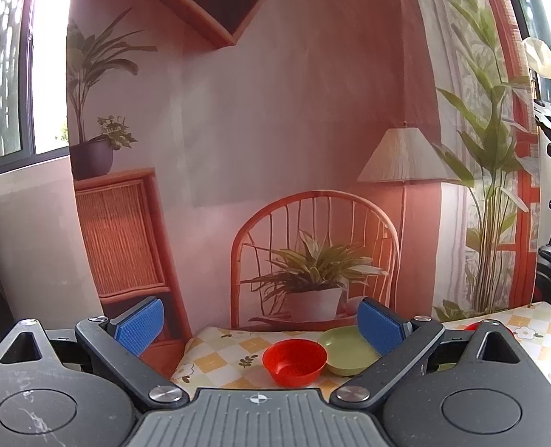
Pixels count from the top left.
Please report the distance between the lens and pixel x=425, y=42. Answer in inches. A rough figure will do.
25
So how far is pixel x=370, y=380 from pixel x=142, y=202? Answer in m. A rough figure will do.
0.69
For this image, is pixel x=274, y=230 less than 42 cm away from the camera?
No
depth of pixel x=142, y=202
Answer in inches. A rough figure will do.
26
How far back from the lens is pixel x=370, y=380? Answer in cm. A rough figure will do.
6
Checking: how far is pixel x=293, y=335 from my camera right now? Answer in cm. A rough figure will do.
72
